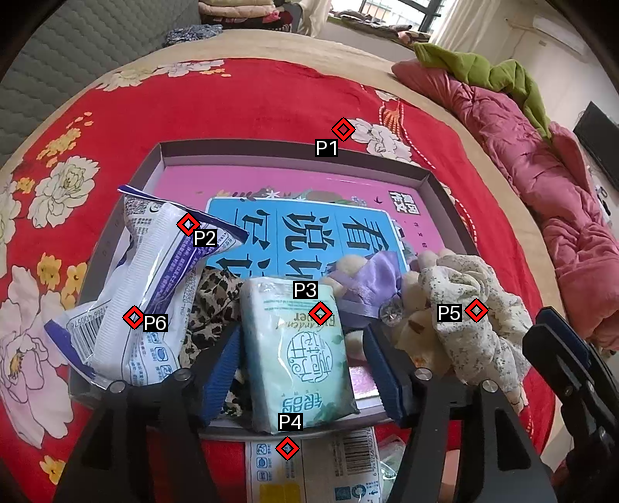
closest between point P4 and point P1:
point P4
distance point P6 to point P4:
9.9 cm
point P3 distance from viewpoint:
12.3 cm
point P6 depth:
7.0 cm
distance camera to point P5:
10.4 cm
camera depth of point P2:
10.1 cm
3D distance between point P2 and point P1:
27.6 cm
